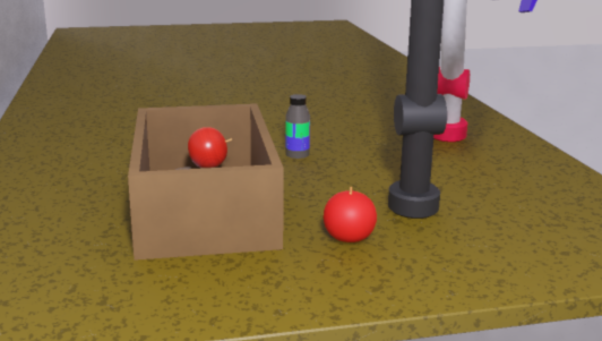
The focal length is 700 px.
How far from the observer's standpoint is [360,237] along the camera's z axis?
3.144 ft

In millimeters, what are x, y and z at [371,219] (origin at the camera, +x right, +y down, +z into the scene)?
(96, 66, 957)

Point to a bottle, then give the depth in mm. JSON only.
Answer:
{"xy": [298, 127], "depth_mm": 1263}

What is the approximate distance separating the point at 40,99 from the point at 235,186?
35.61 inches

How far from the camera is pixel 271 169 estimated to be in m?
0.915

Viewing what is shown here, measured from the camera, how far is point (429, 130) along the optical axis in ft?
3.340

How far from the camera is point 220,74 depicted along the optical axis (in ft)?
6.122

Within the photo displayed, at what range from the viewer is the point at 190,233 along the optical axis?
929 millimetres

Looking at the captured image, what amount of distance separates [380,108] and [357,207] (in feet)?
2.225

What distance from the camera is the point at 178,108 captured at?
3.809 ft

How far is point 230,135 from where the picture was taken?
1.190 m

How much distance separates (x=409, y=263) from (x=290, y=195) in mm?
268

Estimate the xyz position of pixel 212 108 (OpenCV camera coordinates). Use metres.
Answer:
(-0.150, -0.105, 1.166)

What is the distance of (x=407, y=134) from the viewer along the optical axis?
1.022 m
